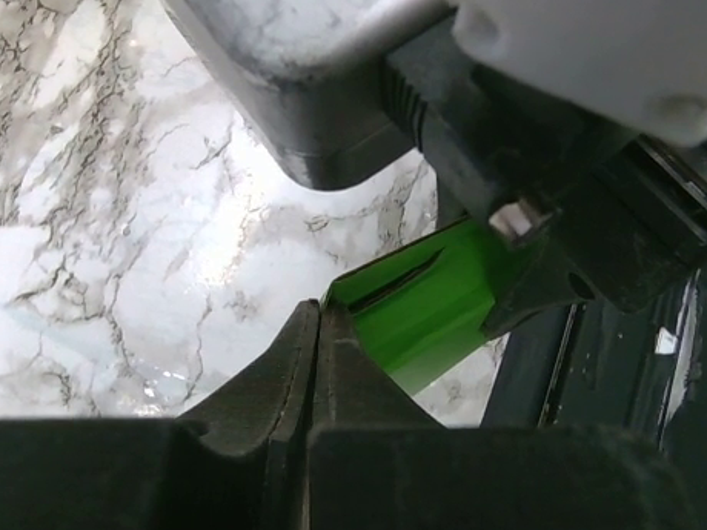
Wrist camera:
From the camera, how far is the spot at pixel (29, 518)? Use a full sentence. The estimated depth of the spot at pixel (29, 518) from the camera is 3.1 centimetres.
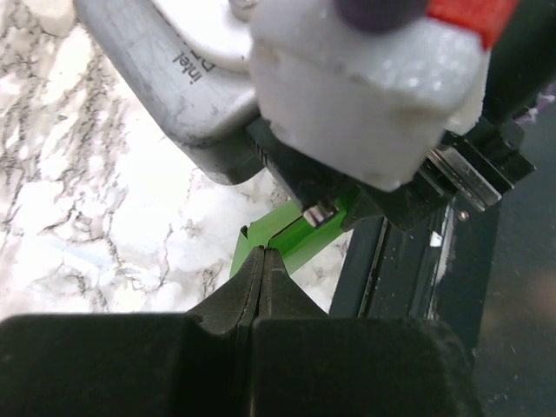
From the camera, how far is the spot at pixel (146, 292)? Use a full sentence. The estimated depth of the spot at pixel (146, 292) from the camera is 27.4 centimetres.
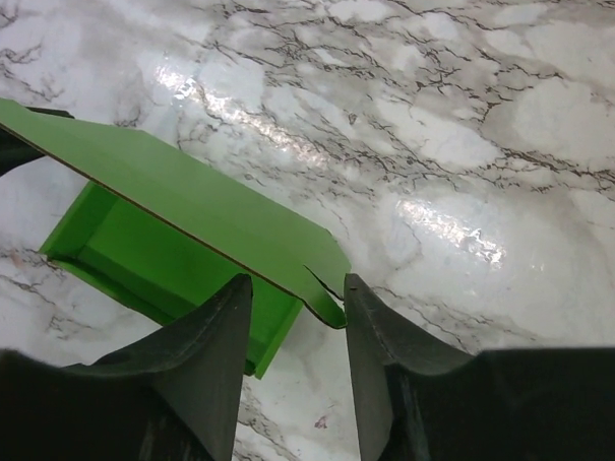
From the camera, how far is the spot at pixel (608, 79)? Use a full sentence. The estimated depth of the spot at pixel (608, 79) from the camera is 21.8 centimetres.
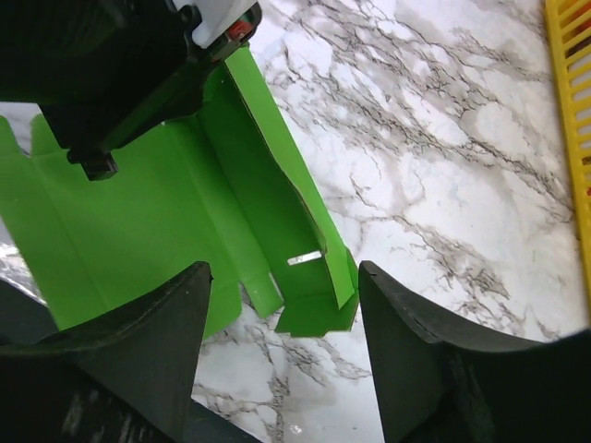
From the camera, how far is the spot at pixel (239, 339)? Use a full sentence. The estimated depth of the spot at pixel (239, 339) from the camera is 25.4 centimetres.
